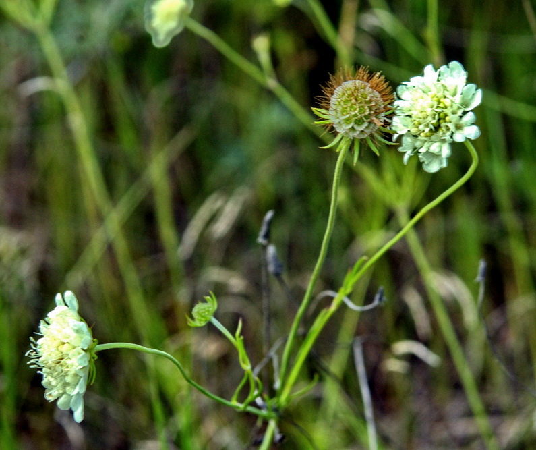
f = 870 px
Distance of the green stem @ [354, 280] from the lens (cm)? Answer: I'd estimate 21.7cm.
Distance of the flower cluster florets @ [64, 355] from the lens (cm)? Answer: I'd estimate 20.5cm.
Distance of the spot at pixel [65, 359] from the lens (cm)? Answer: I'd estimate 20.3cm.
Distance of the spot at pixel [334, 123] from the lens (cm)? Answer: I'd estimate 19.9cm.
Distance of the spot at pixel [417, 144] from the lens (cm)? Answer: I'd estimate 20.2cm.
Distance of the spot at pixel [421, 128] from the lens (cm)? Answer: I'd estimate 20.0cm.
